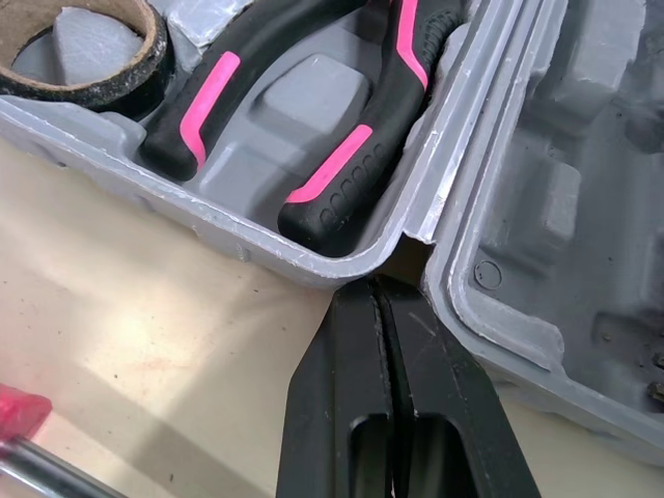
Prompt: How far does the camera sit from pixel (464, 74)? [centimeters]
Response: 10.2 cm

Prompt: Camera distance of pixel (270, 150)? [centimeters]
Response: 10.1 cm

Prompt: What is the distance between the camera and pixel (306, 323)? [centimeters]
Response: 9.2 cm

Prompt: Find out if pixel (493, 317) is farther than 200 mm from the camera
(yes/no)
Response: No

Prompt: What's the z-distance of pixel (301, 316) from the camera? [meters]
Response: 0.092 m

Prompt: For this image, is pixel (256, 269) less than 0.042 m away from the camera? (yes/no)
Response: No

